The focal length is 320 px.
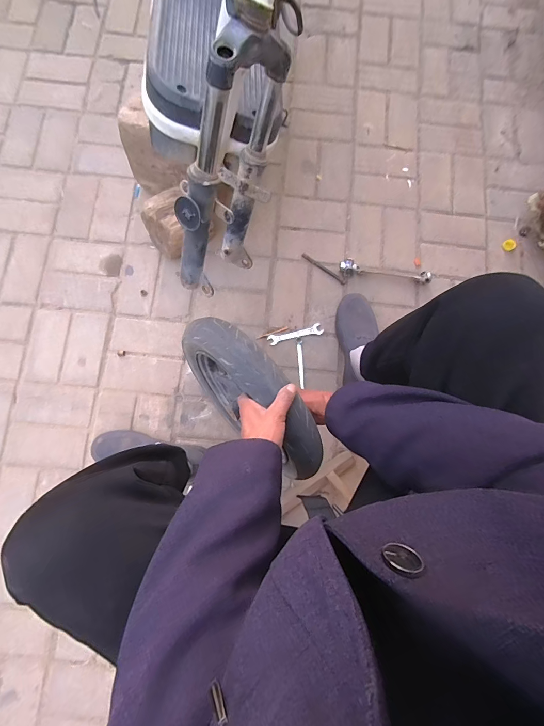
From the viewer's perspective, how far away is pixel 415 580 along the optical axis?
0.509ft

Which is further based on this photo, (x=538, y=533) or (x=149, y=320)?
(x=149, y=320)

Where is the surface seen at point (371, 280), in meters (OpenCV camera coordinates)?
(0.278, -0.231, 0.902)

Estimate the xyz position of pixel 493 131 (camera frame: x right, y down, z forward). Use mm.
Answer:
(703, -734, 1023)

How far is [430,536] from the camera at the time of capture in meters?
0.19

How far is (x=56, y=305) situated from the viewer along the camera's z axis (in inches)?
34.15

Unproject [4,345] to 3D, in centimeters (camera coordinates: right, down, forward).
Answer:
(-70.3, -4.5, 84.7)

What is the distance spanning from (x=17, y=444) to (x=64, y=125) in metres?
0.94

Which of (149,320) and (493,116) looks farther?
(493,116)

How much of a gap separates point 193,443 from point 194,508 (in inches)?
19.59

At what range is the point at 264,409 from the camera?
0.45 meters

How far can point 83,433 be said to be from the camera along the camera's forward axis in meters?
0.81

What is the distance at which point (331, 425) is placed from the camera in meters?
0.49

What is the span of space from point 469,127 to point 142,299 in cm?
115.1

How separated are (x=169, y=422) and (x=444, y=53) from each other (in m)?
1.48

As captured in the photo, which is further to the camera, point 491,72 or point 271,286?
point 491,72

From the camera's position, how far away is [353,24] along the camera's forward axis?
1079 millimetres

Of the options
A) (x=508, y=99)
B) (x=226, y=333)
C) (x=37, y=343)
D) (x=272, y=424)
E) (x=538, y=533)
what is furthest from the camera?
(x=508, y=99)

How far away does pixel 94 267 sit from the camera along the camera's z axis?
88.7cm

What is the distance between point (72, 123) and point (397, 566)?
1342 mm

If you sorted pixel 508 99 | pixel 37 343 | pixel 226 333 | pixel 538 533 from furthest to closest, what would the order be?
pixel 508 99 > pixel 37 343 > pixel 226 333 > pixel 538 533

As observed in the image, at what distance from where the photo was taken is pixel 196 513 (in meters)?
0.34

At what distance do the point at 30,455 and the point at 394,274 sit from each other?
3.473ft
